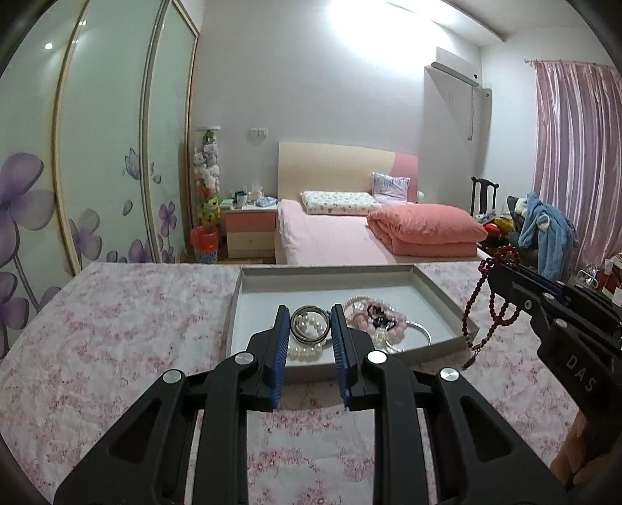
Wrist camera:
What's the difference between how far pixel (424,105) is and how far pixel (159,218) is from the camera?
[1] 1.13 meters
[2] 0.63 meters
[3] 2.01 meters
[2] 0.63 meters
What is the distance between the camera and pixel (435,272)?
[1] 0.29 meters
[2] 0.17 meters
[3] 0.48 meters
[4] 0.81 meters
[3] 0.48 meters
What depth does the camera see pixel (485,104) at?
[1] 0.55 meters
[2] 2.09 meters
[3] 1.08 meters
[2] 2.09 meters
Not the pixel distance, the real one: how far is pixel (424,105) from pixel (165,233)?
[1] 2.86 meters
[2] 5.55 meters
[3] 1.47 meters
[1] 2.86 meters
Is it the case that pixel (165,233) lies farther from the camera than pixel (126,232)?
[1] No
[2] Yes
[2] Yes
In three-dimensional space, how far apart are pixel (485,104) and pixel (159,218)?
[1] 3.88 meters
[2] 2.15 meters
[1] 3.88 meters
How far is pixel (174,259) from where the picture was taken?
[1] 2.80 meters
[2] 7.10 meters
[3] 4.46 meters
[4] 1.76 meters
[4] 1.76 meters
